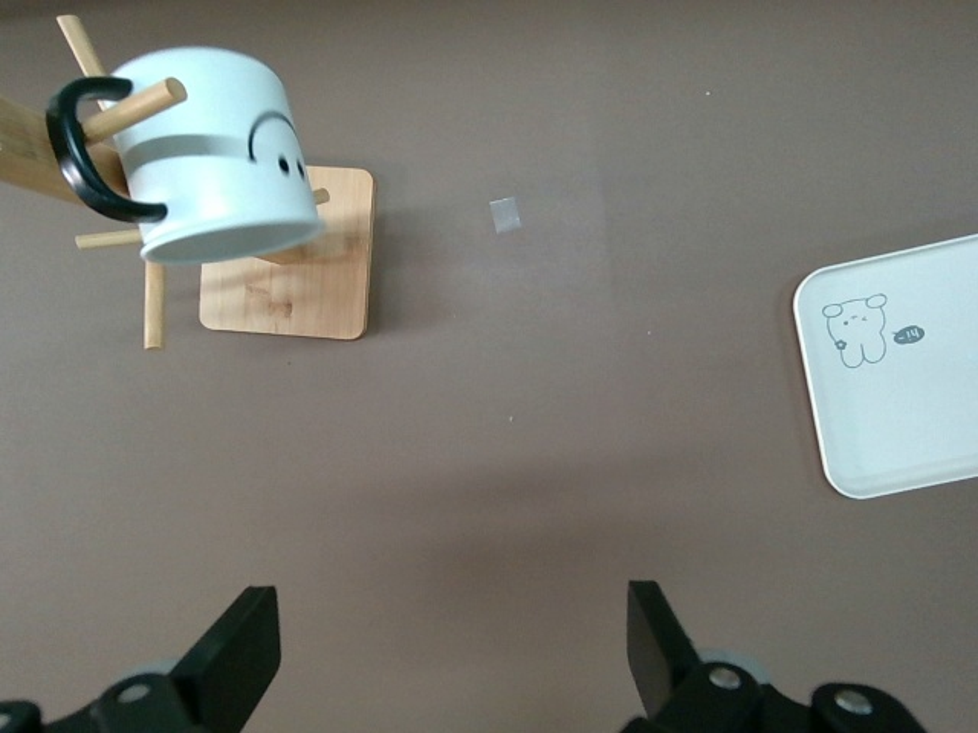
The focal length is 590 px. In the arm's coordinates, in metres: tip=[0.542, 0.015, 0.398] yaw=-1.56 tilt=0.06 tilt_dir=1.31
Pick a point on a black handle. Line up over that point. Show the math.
Black handle: pixel (66, 133)
Spot straight below the gripper: (507, 408)
Error right in the picture ≈ -0.155 m
Error up in the picture ≈ 0.152 m
Picture right, in the arm's axes = (cos(yaw), sin(yaw)) = (cos(-1.56), sin(-1.56)) = (0.011, -1.000)
Picture up, in the arm's axes = (-sin(yaw), cos(yaw)) = (1.000, 0.011)
Move = error right · picture right + error up · picture up = -0.155 · (0.011, -1.000) + 0.152 · (1.000, 0.011) = (0.150, 0.157) m
Goal = tip + move = (0.542, 0.015) + (0.150, 0.157) = (0.692, 0.172) m
Distance to move = √(0.150² + 0.157²) = 0.217 m
Lined up already (within 0.02 m)? 0.217 ≥ 0.02, so no
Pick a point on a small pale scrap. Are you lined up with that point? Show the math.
Small pale scrap: pixel (505, 209)
Spot straight below the gripper: (507, 408)
Error right in the picture ≈ 0.000 m
Error up in the picture ≈ 0.186 m
Picture right, in the arm's axes = (cos(yaw), sin(yaw)) = (cos(-1.56), sin(-1.56)) = (0.011, -1.000)
Picture up, in the arm's axes = (-sin(yaw), cos(yaw)) = (1.000, 0.011)
Move = error right · picture right + error up · picture up = 0.000 · (0.011, -1.000) + 0.186 · (1.000, 0.011) = (0.186, 0.002) m
Goal = tip + move = (0.542, 0.015) + (0.186, 0.002) = (0.728, 0.017) m
Distance to move = √(0.186² + 0.002²) = 0.186 m
Lined up (within 0.02 m)? 0.186 ≥ 0.02, so no
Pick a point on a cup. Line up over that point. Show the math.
Cup: pixel (216, 167)
Spot straight below the gripper: (507, 408)
Error right in the picture ≈ -0.119 m
Error up in the picture ≈ 0.149 m
Picture right, in the arm's axes = (cos(yaw), sin(yaw)) = (cos(-1.56), sin(-1.56)) = (0.011, -1.000)
Picture up, in the arm's axes = (-sin(yaw), cos(yaw)) = (1.000, 0.011)
Move = error right · picture right + error up · picture up = -0.119 · (0.011, -1.000) + 0.149 · (1.000, 0.011) = (0.148, 0.121) m
Goal = tip + move = (0.542, 0.015) + (0.148, 0.121) = (0.690, 0.136) m
Distance to move = √(0.148² + 0.121²) = 0.191 m
Lined up already (within 0.02 m)? 0.191 ≥ 0.02, so no
